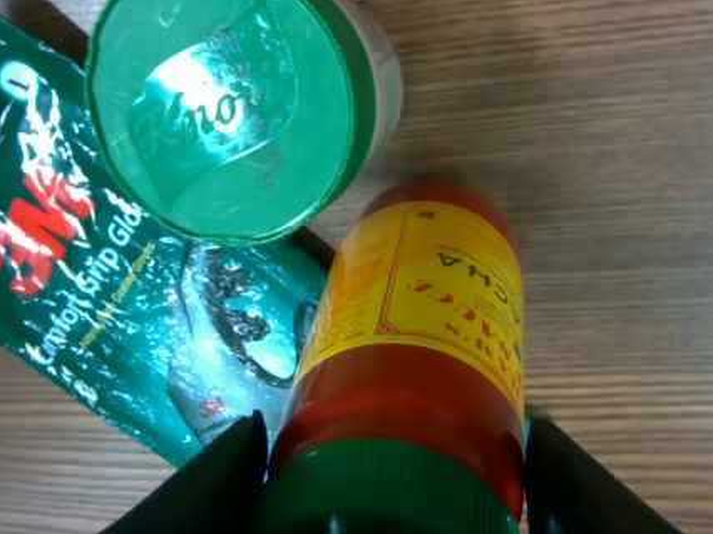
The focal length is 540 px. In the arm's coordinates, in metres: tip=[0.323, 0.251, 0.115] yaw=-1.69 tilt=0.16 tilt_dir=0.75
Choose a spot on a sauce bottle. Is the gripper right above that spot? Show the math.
Sauce bottle: pixel (417, 303)
Where the gripper would land: (437, 231)
Gap right in the image ≈ 0.003 m
Gap up in the image ≈ 0.020 m (measured in the arm's xy plane; from this camera angle, the point appears below the landing spot)
Image right, in the arm's axes = (cos(yaw), sin(yaw)) = (cos(-1.69), sin(-1.69)) = (-0.119, -0.993)
Image up, in the arm's axes = (-sin(yaw), cos(yaw)) = (0.993, -0.119)
Move = gap right * image right + gap up * image up = 0.003 * (-0.119, -0.993) + 0.020 * (0.993, -0.119) = (0.020, -0.005) m
New position = tip + move = (0.323, 0.251) + (0.020, -0.005) = (0.343, 0.246) m
Length of the move = sqrt(0.020^2 + (-0.005)^2) = 0.021 m
Lined up (within 0.02 m)? 0.021 >= 0.02, so no
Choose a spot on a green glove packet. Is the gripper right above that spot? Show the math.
Green glove packet: pixel (17, 263)
Where the gripper would land: (437, 231)
Gap right in the image ≈ -0.177 m
Gap up in the image ≈ -0.018 m
Image right, in the arm's axes = (cos(yaw), sin(yaw)) = (cos(-1.69), sin(-1.69)) = (-0.119, -0.993)
Image up, in the arm's axes = (-sin(yaw), cos(yaw)) = (0.993, -0.119)
Move = gap right * image right + gap up * image up = -0.177 * (-0.119, -0.993) + (-0.018) * (0.993, -0.119) = (0.003, 0.178) m
New position = tip + move = (0.323, 0.251) + (0.003, 0.178) = (0.326, 0.429) m
Length of the move = sqrt(0.003^2 + 0.178^2) = 0.178 m
Lined up (within 0.02 m)? 0.178 >= 0.02, so no
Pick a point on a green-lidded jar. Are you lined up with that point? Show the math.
Green-lidded jar: pixel (225, 97)
Where the gripper would land: (437, 231)
Gap right in the image ≈ -0.046 m
Gap up in the image ≈ 0.056 m
Image right, in the arm's axes = (cos(yaw), sin(yaw)) = (cos(-1.69), sin(-1.69)) = (-0.119, -0.993)
Image up, in the arm's axes = (-sin(yaw), cos(yaw)) = (0.993, -0.119)
Move = gap right * image right + gap up * image up = -0.046 * (-0.119, -0.993) + 0.056 * (0.993, -0.119) = (0.061, 0.039) m
New position = tip + move = (0.323, 0.251) + (0.061, 0.039) = (0.384, 0.290) m
Length of the move = sqrt(0.061^2 + 0.039^2) = 0.072 m
Lined up (within 0.02 m)? 0.072 >= 0.02, so no
